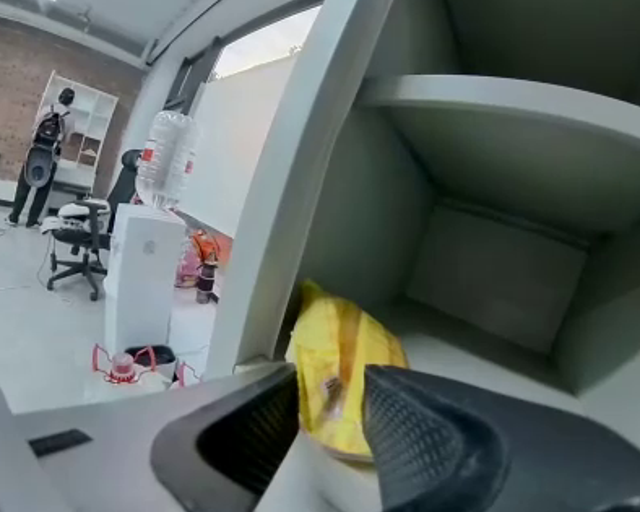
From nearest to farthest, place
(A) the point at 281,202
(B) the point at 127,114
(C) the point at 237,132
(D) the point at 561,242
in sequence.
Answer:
(A) the point at 281,202 → (D) the point at 561,242 → (C) the point at 237,132 → (B) the point at 127,114

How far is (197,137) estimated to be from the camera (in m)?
1.03

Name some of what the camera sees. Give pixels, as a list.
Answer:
- packet [340, 376]
- locker [580, 143]

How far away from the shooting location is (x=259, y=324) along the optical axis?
0.13 metres

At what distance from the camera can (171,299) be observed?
1111 mm

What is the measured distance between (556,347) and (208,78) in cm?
300.1

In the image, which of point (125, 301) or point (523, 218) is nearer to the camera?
point (523, 218)

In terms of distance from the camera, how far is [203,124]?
1.88 meters

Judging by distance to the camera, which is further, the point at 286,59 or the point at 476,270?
the point at 286,59

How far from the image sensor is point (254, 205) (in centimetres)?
12.6

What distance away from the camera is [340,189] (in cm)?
18.3

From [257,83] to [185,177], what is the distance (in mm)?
907

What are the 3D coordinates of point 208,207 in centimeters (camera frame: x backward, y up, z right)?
(-166.0, 33.9, -79.8)

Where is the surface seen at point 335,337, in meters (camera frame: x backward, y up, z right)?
(-0.116, -0.039, 0.007)

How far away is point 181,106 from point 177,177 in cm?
203.0

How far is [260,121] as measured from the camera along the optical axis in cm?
135.4

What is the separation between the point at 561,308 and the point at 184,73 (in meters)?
3.94

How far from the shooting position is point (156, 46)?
7.906ft
